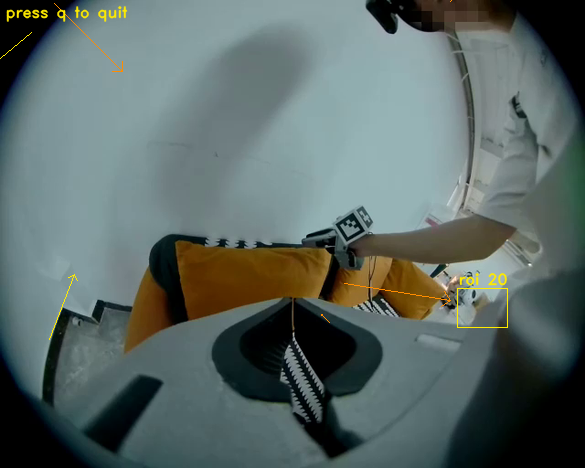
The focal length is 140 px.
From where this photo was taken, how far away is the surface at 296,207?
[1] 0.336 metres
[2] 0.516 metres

2

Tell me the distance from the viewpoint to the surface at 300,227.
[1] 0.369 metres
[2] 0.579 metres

2

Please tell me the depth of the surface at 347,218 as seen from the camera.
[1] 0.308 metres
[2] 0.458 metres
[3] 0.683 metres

1

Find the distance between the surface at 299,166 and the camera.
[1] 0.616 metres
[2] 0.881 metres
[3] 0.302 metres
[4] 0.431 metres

4

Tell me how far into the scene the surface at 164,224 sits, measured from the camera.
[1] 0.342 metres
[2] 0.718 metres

1

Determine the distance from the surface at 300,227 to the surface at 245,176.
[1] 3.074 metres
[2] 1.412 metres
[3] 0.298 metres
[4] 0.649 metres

3

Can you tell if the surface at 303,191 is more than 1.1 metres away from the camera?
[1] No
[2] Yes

1

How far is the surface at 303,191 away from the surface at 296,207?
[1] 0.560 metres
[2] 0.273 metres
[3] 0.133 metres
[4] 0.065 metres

4

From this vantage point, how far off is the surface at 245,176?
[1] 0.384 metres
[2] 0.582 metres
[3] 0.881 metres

1

